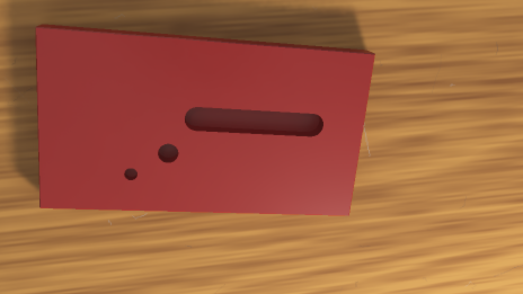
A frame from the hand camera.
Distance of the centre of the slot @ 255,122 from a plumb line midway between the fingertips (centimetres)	0.9
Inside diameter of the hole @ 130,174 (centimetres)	0.7
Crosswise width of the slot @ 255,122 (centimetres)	1.2
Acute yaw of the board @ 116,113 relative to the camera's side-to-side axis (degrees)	6
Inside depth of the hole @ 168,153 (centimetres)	0.7
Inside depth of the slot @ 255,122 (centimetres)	0.8
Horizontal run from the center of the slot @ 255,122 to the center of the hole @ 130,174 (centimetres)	6.9
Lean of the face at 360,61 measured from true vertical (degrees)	90
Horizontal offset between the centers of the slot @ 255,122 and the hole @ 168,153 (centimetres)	4.7
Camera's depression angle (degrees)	69
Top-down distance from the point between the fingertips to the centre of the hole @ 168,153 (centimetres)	4.3
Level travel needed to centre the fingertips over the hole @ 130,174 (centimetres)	6.4
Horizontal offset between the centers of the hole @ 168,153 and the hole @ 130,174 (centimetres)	2.2
